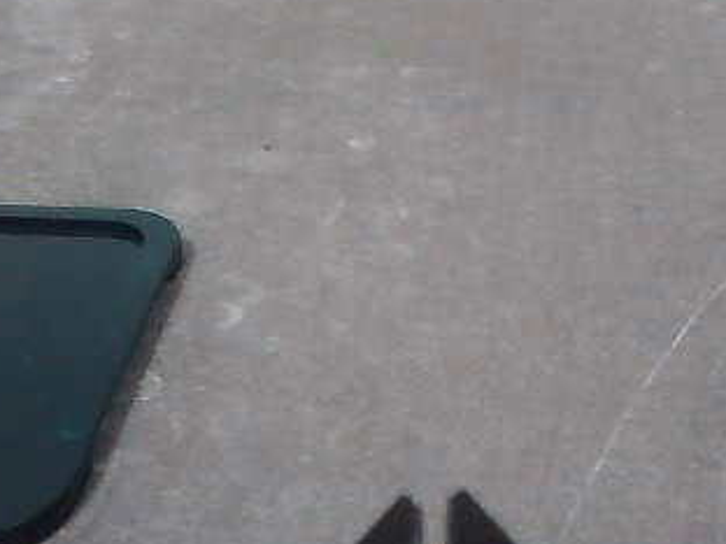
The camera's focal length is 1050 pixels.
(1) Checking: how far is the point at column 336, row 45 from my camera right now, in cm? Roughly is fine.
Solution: 56 centimeters
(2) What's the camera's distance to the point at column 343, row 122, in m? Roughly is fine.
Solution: 0.48 meters
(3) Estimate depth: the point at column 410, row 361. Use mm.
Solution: 333 millimeters
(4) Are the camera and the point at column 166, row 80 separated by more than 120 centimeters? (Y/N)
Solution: N
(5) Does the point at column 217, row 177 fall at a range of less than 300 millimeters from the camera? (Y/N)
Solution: N
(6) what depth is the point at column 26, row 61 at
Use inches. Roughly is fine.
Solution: 21 inches
